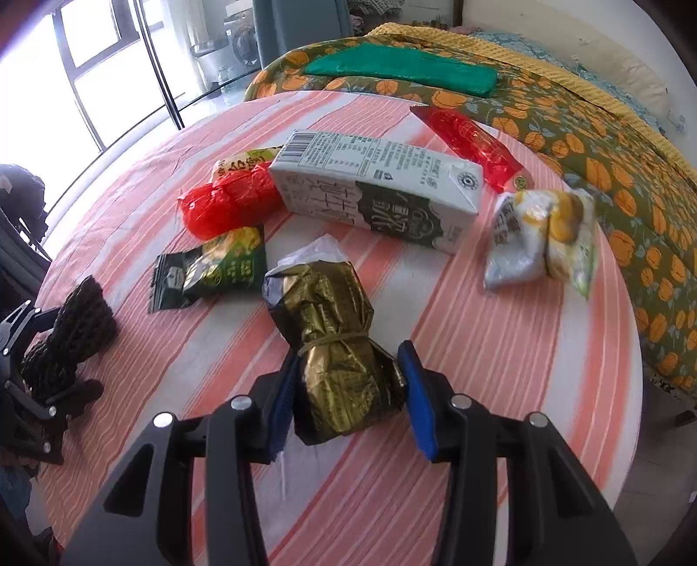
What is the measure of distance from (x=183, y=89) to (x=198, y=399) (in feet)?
10.728

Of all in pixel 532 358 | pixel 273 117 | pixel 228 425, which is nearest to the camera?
pixel 228 425

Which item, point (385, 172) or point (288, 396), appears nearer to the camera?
point (288, 396)

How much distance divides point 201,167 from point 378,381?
0.920 feet

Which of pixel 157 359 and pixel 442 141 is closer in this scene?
pixel 157 359

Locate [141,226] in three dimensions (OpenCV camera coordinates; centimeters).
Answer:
(-20.5, -6.1, 20.3)

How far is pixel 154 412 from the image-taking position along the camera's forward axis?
11.5cm

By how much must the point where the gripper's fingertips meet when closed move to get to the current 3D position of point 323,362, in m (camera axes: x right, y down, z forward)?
(-0.010, -0.009, -0.033)

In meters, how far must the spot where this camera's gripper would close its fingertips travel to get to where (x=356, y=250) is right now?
0.069

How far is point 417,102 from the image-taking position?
30.5 centimetres

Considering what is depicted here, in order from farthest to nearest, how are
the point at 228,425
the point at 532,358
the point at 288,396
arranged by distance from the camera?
the point at 532,358 > the point at 288,396 > the point at 228,425

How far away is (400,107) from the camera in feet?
0.922

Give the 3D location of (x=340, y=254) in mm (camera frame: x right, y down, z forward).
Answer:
(-3, -15, 120)

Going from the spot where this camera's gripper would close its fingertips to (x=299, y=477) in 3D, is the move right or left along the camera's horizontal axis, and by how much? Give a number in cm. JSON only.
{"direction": "left", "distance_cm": 2.4}

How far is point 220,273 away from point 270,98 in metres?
0.355

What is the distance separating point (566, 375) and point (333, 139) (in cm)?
19.6

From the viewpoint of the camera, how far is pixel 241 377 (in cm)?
12.7

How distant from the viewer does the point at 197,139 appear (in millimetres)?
286

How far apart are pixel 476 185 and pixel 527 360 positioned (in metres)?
0.099

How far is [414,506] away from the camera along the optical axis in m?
0.089

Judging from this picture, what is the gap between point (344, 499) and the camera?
9.4cm

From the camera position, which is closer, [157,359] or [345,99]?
[157,359]

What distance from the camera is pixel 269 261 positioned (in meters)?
0.165

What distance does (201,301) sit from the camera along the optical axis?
153mm

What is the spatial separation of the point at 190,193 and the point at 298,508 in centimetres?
20.5

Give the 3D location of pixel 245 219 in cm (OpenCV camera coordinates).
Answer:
(-6.9, -4.6, 16.7)

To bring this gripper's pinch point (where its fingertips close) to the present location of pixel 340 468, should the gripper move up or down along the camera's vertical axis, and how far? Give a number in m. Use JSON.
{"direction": "down", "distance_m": 0.046}
